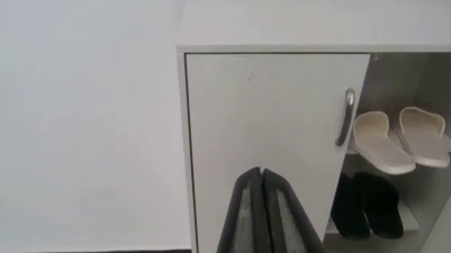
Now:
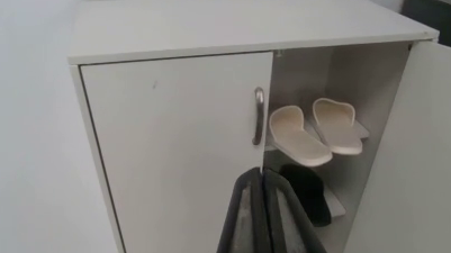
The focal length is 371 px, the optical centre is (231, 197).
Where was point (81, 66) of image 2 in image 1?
[187, 55]
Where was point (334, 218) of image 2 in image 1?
[406, 232]
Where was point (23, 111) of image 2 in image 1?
[120, 94]
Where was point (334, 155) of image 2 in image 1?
[418, 166]
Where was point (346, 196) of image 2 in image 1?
[423, 211]
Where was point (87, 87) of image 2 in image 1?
[188, 74]
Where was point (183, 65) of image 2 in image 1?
[280, 61]
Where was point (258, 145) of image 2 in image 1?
[340, 147]
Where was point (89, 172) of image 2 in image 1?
[169, 157]
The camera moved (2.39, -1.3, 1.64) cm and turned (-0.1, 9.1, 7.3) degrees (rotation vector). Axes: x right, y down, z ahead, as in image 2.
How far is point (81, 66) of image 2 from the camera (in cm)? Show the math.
Same point in image 1: (187, 55)
Lens distortion: small
Without the rotation = (187, 55) rotated by (0.1, -9.1, -7.3) degrees = (107, 60)
Parallax in x = 107 - 81 = 26 px
Pixels from centre = 107 - 231 = -124 px
Depth = (focal length · move right - pixels from centre · move ahead) / parallax = (371 · 2.39 - (-124) · 1.64) / 26 = (886.69 - (-203.36)) / 26 = 1090.05 / 26 = 41.9 cm
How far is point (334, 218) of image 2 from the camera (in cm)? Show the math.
Same point in image 1: (406, 232)
Lens distortion: small
Without the rotation = (406, 232) rotated by (0.1, -9.1, -7.3) degrees = (341, 212)
Parallax in x = 341 - 334 = 7 px, too small to triangulate
Depth ≈ 85.1 cm
